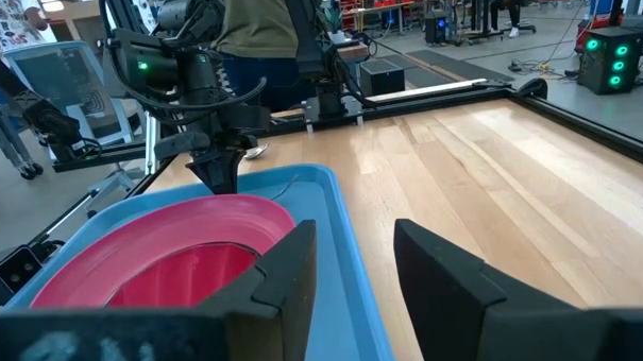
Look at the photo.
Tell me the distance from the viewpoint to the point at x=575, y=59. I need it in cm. Maybe 359.3 cm.
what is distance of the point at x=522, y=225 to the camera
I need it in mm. 354 mm or so.
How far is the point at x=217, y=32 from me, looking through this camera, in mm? Maybe 429 mm.
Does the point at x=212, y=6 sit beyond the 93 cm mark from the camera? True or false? false
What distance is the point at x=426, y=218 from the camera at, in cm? Around 39.4 cm.
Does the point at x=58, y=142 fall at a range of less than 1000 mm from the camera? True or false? true
